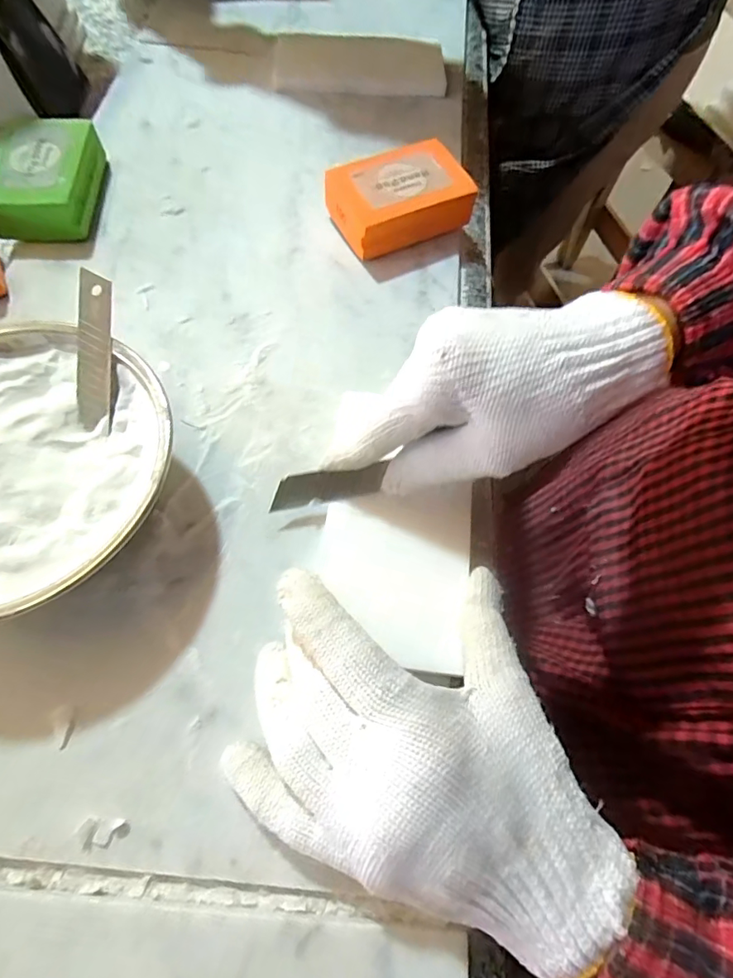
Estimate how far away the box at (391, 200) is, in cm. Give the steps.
Endpoints: (331, 221), (468, 174)
True size ≈ 10.4 cm
Size in the image = sqrt((468 - 331)^2 + (221 - 174)^2) = 145 px
Focal length ≈ 500 px
Distance = focal length * true size / size in the image = 500 * 10.4 / 145 = 35.9 cm
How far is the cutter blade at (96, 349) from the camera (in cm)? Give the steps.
Endpoints: (93, 272), (93, 430)
True size ≈ 7.9 cm
Size in the image = 430 - 272 = 158 px
Distance = focal length * true size / size in the image = 500 * 7.9 / 158 = 25.0 cm
